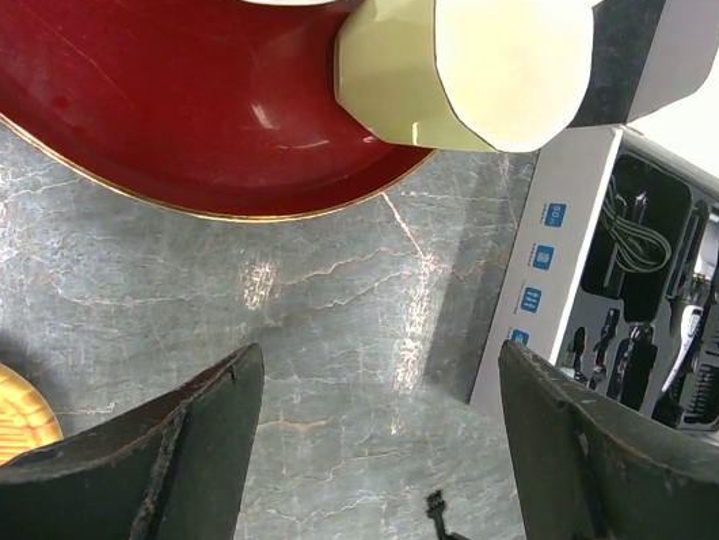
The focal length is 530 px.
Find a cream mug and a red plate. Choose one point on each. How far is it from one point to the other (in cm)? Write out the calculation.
Cream mug: at (487, 46), depth ≈ 19.7 cm
Red plate: at (109, 94), depth ≈ 23.4 cm
Difference across the image ≈ 16.1 cm
Depth difference = 23.4 - 19.7 = 3.7 cm
Total distance = sqrt(difference across the image^2 + depth difference^2) = sqrt(16.1^2 + 3.7^2) = 16.5 cm
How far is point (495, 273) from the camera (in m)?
0.377
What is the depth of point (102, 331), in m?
0.257
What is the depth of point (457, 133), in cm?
20.8
